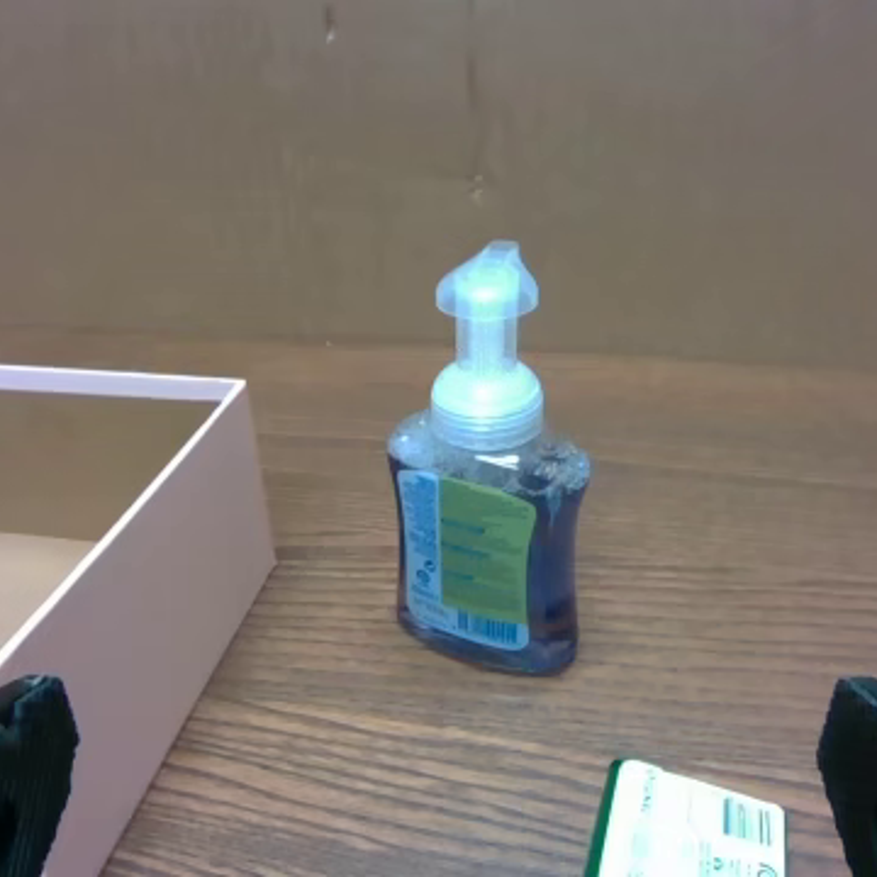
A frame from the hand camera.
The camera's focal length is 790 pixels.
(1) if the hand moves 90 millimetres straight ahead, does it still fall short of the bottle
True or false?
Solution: true
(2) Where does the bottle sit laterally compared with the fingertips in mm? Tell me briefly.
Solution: Close to 18 millimetres right.
